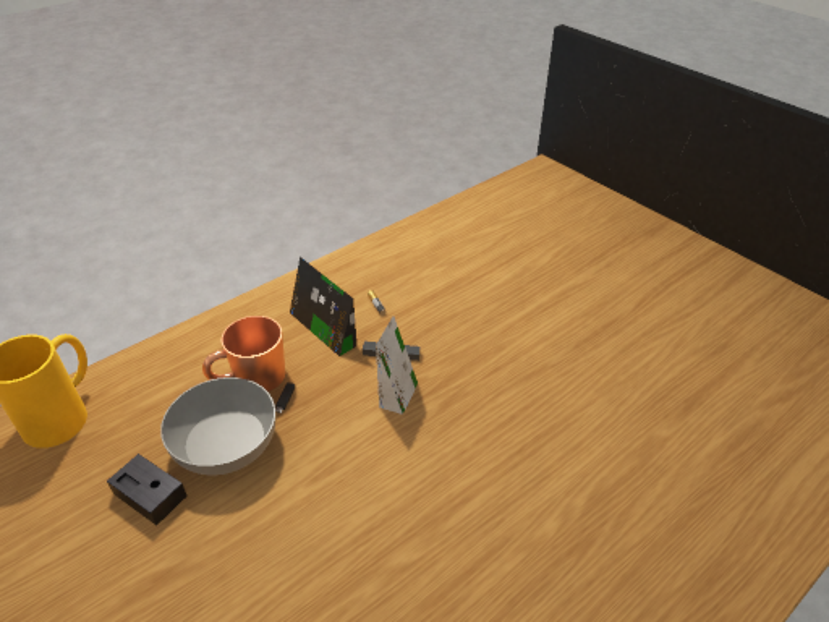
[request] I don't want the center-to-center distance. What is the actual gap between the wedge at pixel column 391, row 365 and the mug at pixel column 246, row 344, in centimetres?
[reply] 12.4 cm
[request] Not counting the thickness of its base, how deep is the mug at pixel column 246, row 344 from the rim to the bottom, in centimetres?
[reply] 6.5 cm
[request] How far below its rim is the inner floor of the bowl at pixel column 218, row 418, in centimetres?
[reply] 3.7 cm
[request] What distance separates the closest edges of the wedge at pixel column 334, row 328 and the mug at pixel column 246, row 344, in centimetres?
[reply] 6.1 cm
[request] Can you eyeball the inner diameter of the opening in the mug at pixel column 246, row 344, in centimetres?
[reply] 6.7 cm
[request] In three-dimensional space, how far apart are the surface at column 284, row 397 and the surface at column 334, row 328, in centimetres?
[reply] 11.3 cm
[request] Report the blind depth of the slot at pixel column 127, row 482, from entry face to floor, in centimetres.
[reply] 0.5 cm
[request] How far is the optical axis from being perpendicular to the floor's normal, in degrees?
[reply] 42°
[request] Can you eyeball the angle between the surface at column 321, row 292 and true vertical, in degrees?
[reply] 19°
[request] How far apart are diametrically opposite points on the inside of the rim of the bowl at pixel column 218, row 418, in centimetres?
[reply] 11.9 cm
